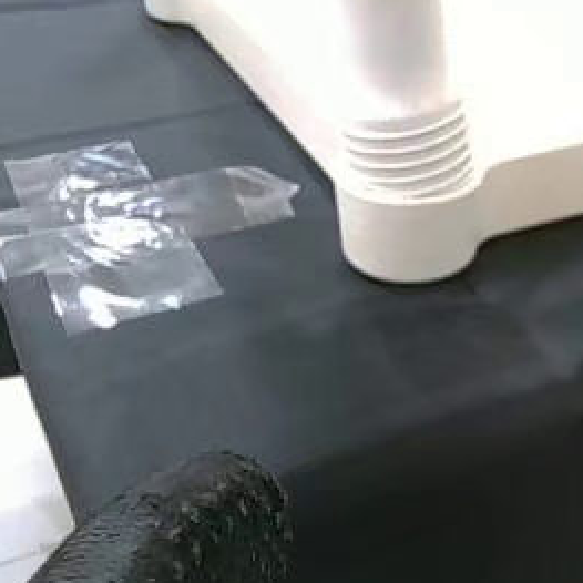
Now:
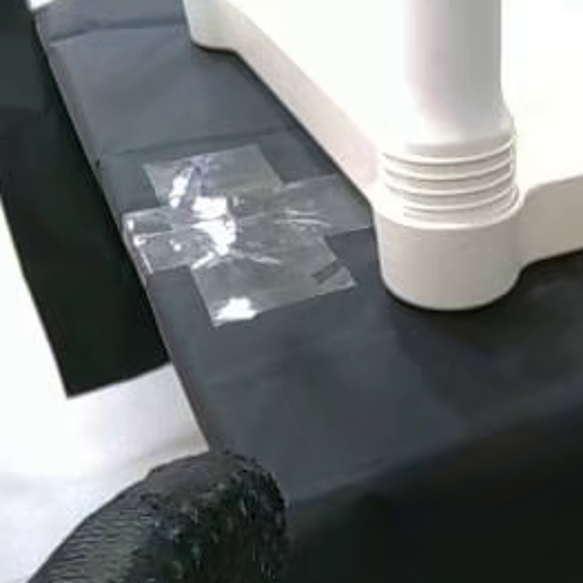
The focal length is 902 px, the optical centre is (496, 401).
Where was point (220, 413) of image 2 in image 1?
[68, 431]
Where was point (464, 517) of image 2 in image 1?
[325, 534]
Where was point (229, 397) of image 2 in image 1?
[78, 414]
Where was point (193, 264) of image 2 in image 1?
[49, 270]
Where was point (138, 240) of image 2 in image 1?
out of view
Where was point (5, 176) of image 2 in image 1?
out of view
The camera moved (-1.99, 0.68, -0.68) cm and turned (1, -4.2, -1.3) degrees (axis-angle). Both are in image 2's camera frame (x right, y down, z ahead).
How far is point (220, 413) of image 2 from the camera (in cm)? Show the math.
Same point in image 1: (68, 431)
Lens distortion: small
Corrected for the turn = (68, 431) rotated by (-1, 4.2, 1.3) degrees = (145, 437)
Shift in x = 145 - 220 = -75 px
Pixels from centre = 145 - 496 = -351 px
Depth = (focal length × move right - pixels from centre × move ahead) / shift = (902 × (-1.99) - (-351) × (-0.68)) / (-75) = (-1794.98 - 238.68) / (-75) = -2033.66 / (-75) = 27.1 cm
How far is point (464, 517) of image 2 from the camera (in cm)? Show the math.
Same point in image 1: (325, 534)
Lens distortion: small
Corrected for the turn = (325, 534) rotated by (-1, 4.2, 1.3) degrees = (389, 545)
Shift in x = 389 - 464 = -75 px
Pixels from centre = 389 - 496 = -107 px
Depth = (focal length × move right - pixels from centre × move ahead) / shift = (902 × (-1.99) - (-107) × (-0.68)) / (-75) = (-1794.98 - 72.76) / (-75) = -1867.74 / (-75) = 24.9 cm
